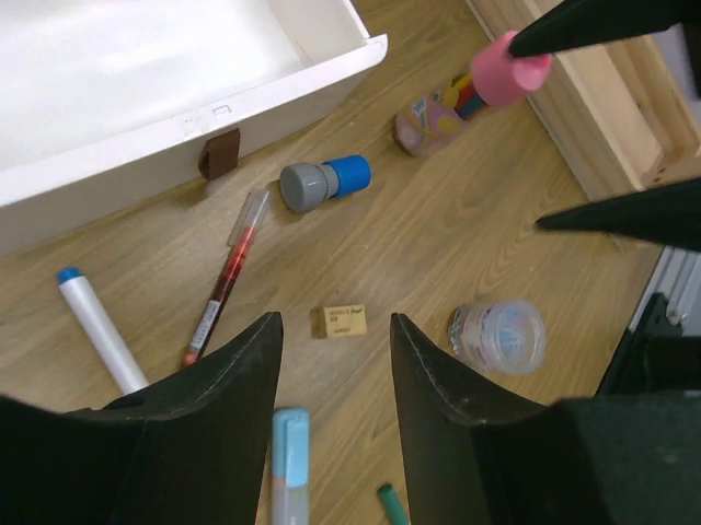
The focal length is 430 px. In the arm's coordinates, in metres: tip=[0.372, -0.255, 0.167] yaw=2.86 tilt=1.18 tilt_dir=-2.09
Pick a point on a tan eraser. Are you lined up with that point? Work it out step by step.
Tan eraser: at (342, 322)
Going straight down, the gripper lands at: (230, 346)
Error right in the picture ≈ 0.075 m
Error up in the picture ≈ 0.018 m
Picture right, in the arm's axes = (cos(yaw), sin(yaw)) = (cos(2.86), sin(2.86)) = (-0.961, 0.278)
Picture up, in the arm's axes = (-sin(yaw), cos(yaw)) = (-0.278, -0.961)
Move = error right · picture right + error up · picture up = 0.075 · (-0.961, 0.278) + 0.018 · (-0.278, -0.961) = (-0.077, 0.004) m
Target = tip + move = (0.372, -0.255) + (-0.077, 0.004) = (0.295, -0.251) m
Length of the move = √((-0.077)² + 0.004²) = 0.077 m
Lined up (within 0.02 m)? 0.077 ≥ 0.02, so no
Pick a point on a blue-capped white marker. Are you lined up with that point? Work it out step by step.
Blue-capped white marker: at (79, 294)
Going straight down, the gripper lands at: (230, 346)
Error right in the picture ≈ -0.085 m
Error up in the picture ≈ 0.024 m
Picture right, in the arm's axes = (cos(yaw), sin(yaw)) = (cos(2.86), sin(2.86)) = (-0.961, 0.278)
Picture up, in the arm's axes = (-sin(yaw), cos(yaw)) = (-0.278, -0.961)
Move = error right · picture right + error up · picture up = -0.085 · (-0.961, 0.278) + 0.024 · (-0.278, -0.961) = (0.075, -0.047) m
Target = tip + move = (0.372, -0.255) + (0.075, -0.047) = (0.447, -0.302) m
Length of the move = √(0.075² + (-0.047)²) = 0.089 m
Lined up (within 0.02 m)? 0.089 ≥ 0.02, so no
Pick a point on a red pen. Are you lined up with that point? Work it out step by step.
Red pen: at (256, 205)
Going straight down, the gripper lands at: (230, 346)
Error right in the picture ≈ 0.009 m
Error up in the picture ≈ 0.093 m
Picture right, in the arm's axes = (cos(yaw), sin(yaw)) = (cos(2.86), sin(2.86)) = (-0.961, 0.278)
Picture up, in the arm's axes = (-sin(yaw), cos(yaw)) = (-0.278, -0.961)
Move = error right · picture right + error up · picture up = 0.009 · (-0.961, 0.278) + 0.093 · (-0.278, -0.961) = (-0.035, -0.087) m
Target = tip + move = (0.372, -0.255) + (-0.035, -0.087) = (0.337, -0.342) m
Length of the move = √((-0.035)² + (-0.087)²) = 0.094 m
Lined up (within 0.02 m)? 0.094 ≥ 0.02, so no
